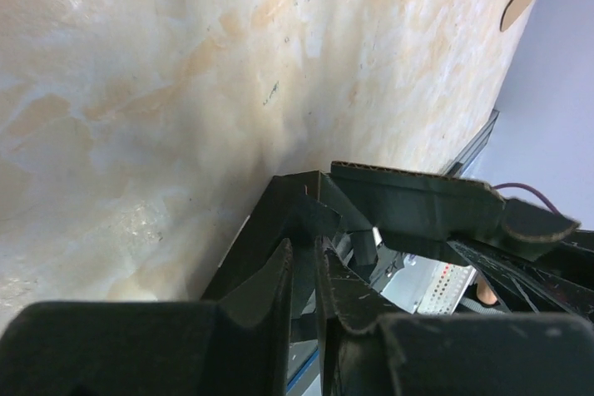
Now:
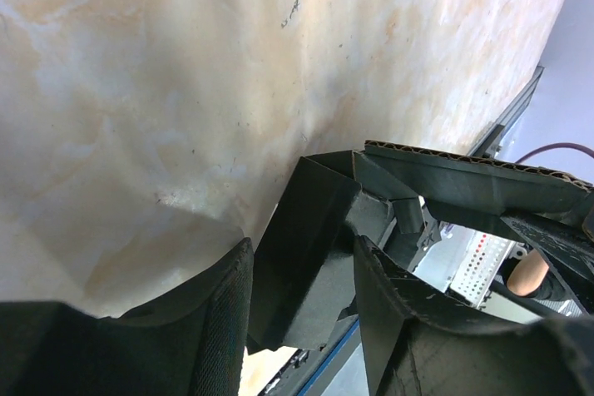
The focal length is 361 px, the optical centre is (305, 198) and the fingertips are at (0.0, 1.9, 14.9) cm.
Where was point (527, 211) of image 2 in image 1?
[466, 236]
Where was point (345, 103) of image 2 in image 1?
[313, 154]
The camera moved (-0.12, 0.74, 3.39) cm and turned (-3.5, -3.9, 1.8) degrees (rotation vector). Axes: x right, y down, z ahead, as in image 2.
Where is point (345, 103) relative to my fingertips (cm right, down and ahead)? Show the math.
Same point in image 1: (313, 154)
Lens distortion: small
With the camera's turn undone = (313, 154) rotated by (3.5, 3.9, -1.8) degrees = (336, 131)
Shift in y = 131 - 103 = 28 px
Pixels from centre = 131 - 198 = -67 px
Depth = (focal length * move down - pixels from centre * move ahead) / shift = (361 * 0.74 - (-67) * 3.39) / 28 = (267.14 - (-227.13)) / 28 = 494.27 / 28 = 17.7 cm
Right of the camera = (x - centre x) * depth / focal length = (345 - 305) * 17.7 / 361 = 2.0 cm
Down from the camera = (y - centre y) * depth / focal length = (103 - 198) * 17.7 / 361 = -4.7 cm
From the fingertips = (right, down, depth) - fingertips = (2.0, -4.7, 17.7) - (0.0, 1.9, 14.9) = (2.0, -6.6, 2.8) cm
Between the fingers? no
